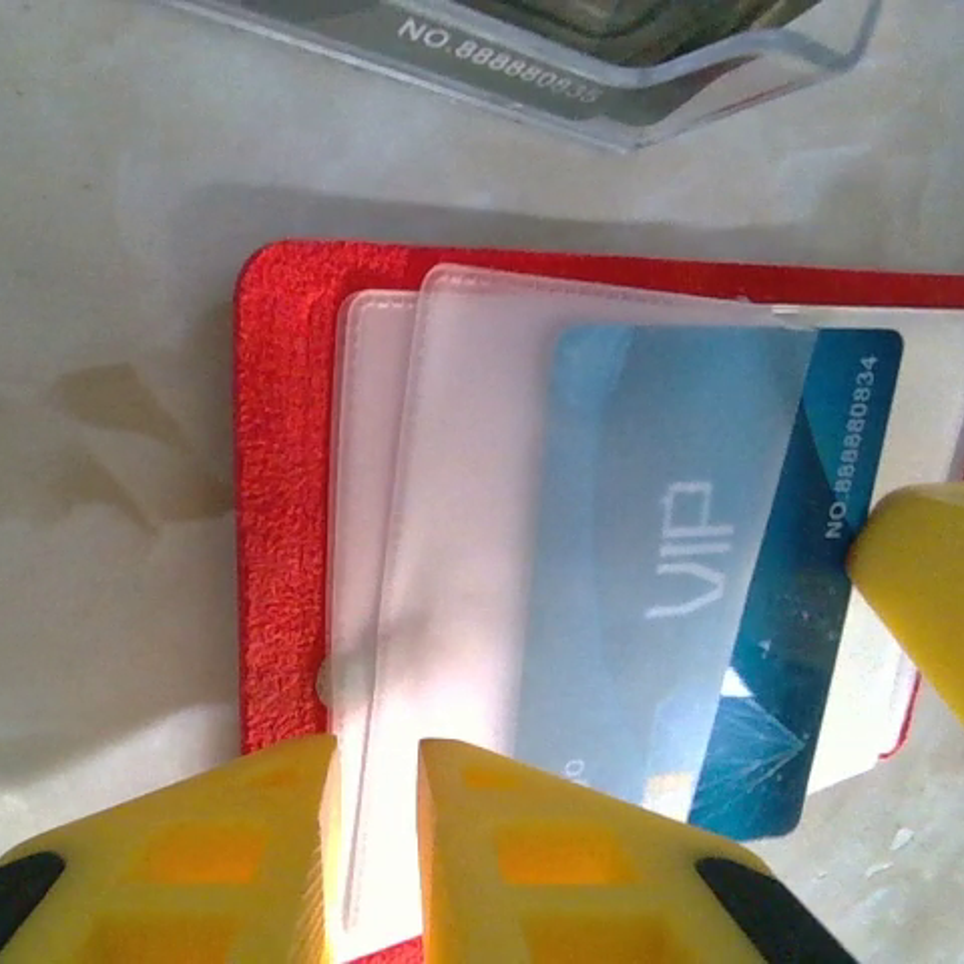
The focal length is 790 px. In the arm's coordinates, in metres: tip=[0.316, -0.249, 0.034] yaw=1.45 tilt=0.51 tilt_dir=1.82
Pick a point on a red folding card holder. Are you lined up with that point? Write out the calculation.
Red folding card holder: at (276, 503)
Where the gripper would land: (337, 727)
Error right in the image ≈ -0.007 m
Error up in the image ≈ 0.031 m
Image right, in the arm's axes = (cos(yaw), sin(yaw)) = (cos(1.45), sin(1.45)) = (0.121, 0.993)
Image up, in the arm's axes = (-sin(yaw), cos(yaw)) = (-0.993, 0.121)
Move = error right × image right + error up × image up = -0.007 × (0.121, 0.993) + 0.031 × (-0.993, 0.121) = (-0.032, -0.003) m
Goal = tip + move = (0.316, -0.249) + (-0.032, -0.003) = (0.284, -0.252) m
Length of the move = √((-0.032)² + (-0.003)²) = 0.032 m
Lined up (within 0.02 m)? 0.032 ≥ 0.02, so no
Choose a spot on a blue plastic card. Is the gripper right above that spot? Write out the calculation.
Blue plastic card: at (848, 442)
Where the gripper would land: (337, 727)
Error right in the image ≈ 0.077 m
Error up in the image ≈ 0.033 m
Image right, in the arm's axes = (cos(yaw), sin(yaw)) = (cos(1.45), sin(1.45)) = (0.121, 0.993)
Image up, in the arm's axes = (-sin(yaw), cos(yaw)) = (-0.993, 0.121)
Move = error right × image right + error up × image up = 0.077 × (0.121, 0.993) + 0.033 × (-0.993, 0.121) = (-0.023, 0.080) m
Goal = tip + move = (0.316, -0.249) + (-0.023, 0.080) = (0.293, -0.169) m
Length of the move = √((-0.023)² + 0.080²) = 0.083 m
Lined up (within 0.02 m)? 0.083 ≥ 0.02, so no
